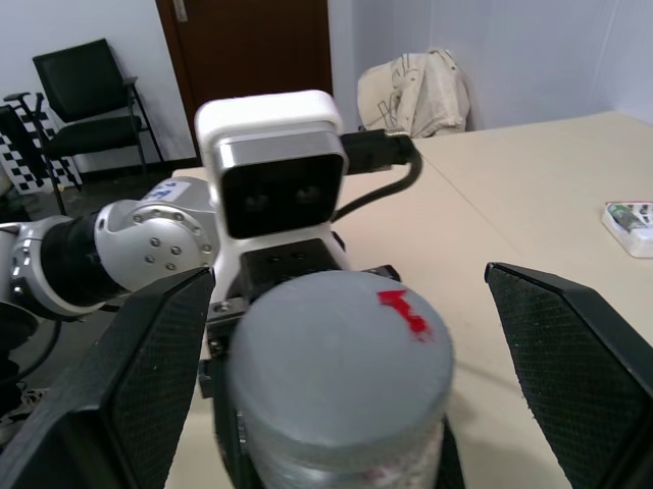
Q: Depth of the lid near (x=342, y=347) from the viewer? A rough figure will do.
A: ~8 cm
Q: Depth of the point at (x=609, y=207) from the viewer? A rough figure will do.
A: ~43 cm
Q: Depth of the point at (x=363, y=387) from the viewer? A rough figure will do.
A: ~7 cm
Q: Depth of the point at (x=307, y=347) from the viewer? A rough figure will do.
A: ~8 cm
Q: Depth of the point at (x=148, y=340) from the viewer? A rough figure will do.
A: ~7 cm
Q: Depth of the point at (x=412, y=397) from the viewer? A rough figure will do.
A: ~7 cm
